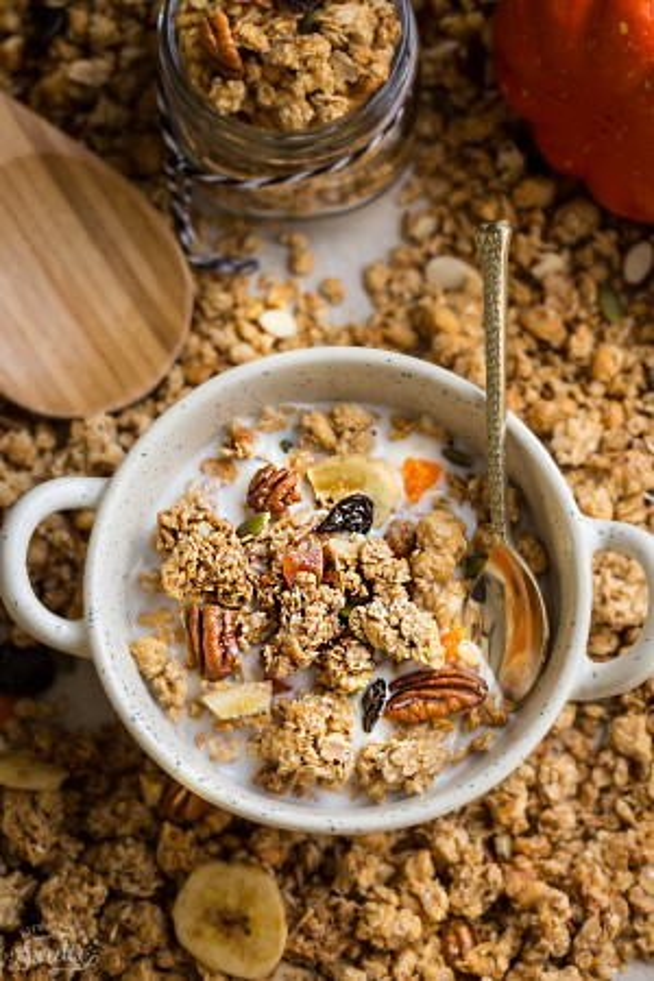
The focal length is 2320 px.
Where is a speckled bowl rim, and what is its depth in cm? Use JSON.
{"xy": [295, 809], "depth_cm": 65.7}
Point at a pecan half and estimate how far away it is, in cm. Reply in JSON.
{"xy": [434, 694], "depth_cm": 66.6}
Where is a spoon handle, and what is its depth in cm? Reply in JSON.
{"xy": [495, 362], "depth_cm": 66.1}
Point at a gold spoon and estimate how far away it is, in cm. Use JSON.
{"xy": [504, 563], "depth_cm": 68.1}
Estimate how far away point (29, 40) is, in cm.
76.5
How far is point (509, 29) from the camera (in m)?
0.72
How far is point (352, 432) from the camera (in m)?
0.70
